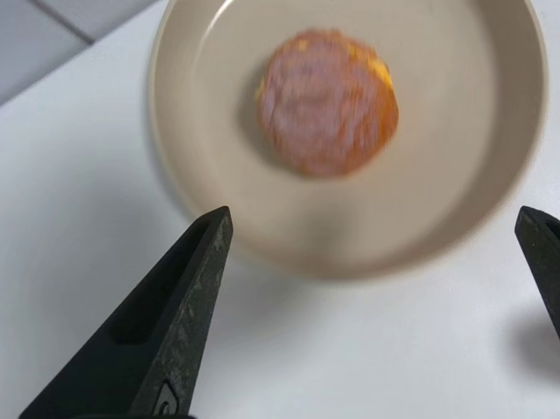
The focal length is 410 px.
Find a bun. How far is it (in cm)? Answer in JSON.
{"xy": [326, 103], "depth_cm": 21.1}
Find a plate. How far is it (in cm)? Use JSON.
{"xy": [476, 166], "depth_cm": 24.0}
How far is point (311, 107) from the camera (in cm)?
21.2
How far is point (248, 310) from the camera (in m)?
0.253
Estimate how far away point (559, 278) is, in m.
0.098
